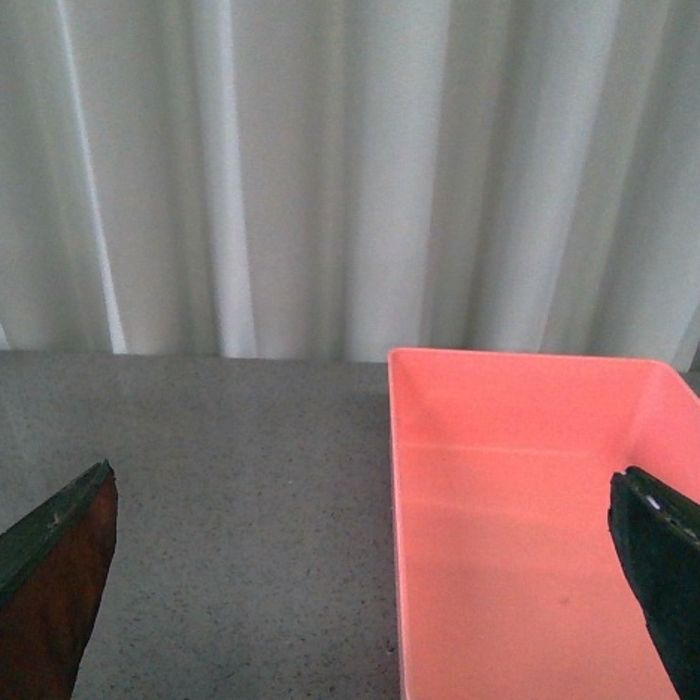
### What left/right and up/down correction puts the tray at x=518, y=606 dead ahead of the jaws in cm? Reply in plain English.
The in-plane displacement between the gripper axis and the tray at x=518, y=606 amounts to 14.2 cm right and 29.7 cm down.

### depth of the tray at x=518, y=606
(in cm) Reply in plain English.
The camera is separated from the tray at x=518, y=606 by 41.7 cm.

